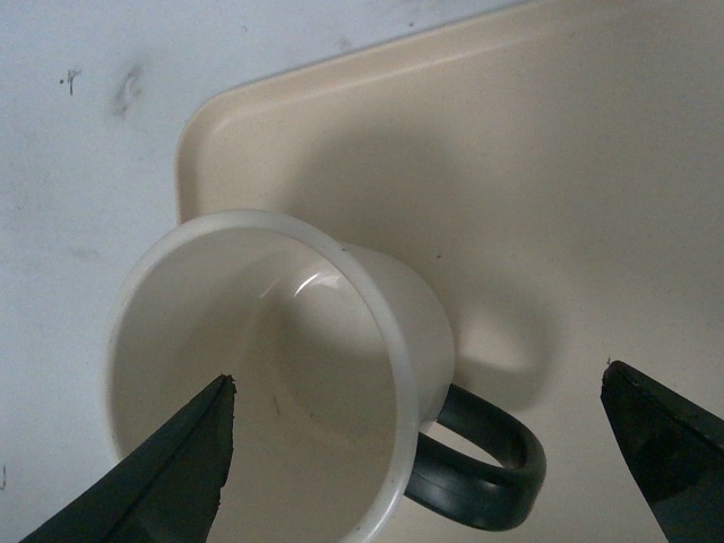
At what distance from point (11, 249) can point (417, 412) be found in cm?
29.1

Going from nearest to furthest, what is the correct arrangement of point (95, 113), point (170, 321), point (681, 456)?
point (681, 456)
point (170, 321)
point (95, 113)

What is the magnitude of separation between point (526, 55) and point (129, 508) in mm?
188

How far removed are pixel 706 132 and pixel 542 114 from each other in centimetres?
5.4

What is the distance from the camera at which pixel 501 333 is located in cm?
17.5

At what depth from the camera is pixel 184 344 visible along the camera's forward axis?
156mm

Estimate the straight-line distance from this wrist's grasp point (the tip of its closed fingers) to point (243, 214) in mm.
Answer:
57

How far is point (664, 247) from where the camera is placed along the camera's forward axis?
0.16 meters

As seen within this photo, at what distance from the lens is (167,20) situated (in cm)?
23.7

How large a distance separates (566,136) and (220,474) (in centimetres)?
16.1

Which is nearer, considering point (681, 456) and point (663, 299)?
point (681, 456)

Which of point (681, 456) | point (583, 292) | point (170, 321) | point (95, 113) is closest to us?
point (681, 456)

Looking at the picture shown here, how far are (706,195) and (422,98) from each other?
0.359 ft

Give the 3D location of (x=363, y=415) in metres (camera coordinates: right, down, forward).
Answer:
(0.000, 0.059, 0.193)

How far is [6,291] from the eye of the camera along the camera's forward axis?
27.8cm

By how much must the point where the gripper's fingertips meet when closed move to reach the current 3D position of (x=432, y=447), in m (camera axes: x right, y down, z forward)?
(0.010, 0.021, 0.013)

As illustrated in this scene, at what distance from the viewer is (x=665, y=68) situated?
0.16 metres

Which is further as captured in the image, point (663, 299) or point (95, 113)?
point (95, 113)

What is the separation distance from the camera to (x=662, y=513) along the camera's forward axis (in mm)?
84

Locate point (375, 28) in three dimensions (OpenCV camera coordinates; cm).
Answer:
(0.5, -10.9, 19.7)

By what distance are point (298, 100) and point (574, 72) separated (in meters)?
0.12

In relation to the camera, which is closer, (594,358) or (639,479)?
(639,479)

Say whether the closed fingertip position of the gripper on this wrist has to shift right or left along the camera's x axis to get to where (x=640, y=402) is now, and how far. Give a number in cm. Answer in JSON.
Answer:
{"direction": "right", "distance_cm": 4.5}

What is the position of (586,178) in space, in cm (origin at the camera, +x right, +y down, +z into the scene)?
(8.3, -3.7, 16.6)

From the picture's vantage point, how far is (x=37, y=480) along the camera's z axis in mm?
268

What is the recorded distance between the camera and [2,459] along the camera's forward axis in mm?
279

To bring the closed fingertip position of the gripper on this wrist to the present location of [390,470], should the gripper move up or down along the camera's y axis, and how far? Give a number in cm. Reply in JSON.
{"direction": "down", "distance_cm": 2.2}
